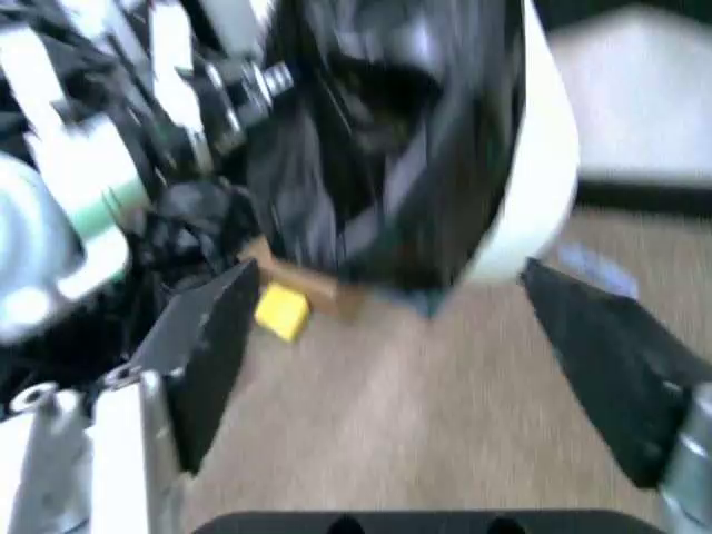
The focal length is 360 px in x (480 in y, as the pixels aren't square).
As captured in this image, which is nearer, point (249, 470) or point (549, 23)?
point (549, 23)

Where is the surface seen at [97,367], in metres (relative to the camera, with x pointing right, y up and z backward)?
(-0.515, -0.145, -0.727)

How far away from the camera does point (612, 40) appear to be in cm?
41.2

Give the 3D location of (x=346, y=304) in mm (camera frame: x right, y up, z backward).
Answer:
(-10, -43, -653)

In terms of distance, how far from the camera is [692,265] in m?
0.451

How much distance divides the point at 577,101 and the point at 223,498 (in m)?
0.666

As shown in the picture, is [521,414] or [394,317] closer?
[521,414]

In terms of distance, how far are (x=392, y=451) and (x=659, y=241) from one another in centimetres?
41.7

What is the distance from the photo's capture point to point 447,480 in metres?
0.435

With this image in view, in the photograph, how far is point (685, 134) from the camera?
419mm

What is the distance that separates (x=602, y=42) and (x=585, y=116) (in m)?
0.075

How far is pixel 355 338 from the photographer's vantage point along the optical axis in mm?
632

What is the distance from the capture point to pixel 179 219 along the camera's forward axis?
771 mm

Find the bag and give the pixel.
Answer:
(378, 146)

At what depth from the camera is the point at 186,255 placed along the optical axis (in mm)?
753

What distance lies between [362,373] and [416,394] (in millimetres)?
100

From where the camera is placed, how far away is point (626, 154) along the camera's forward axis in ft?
1.540
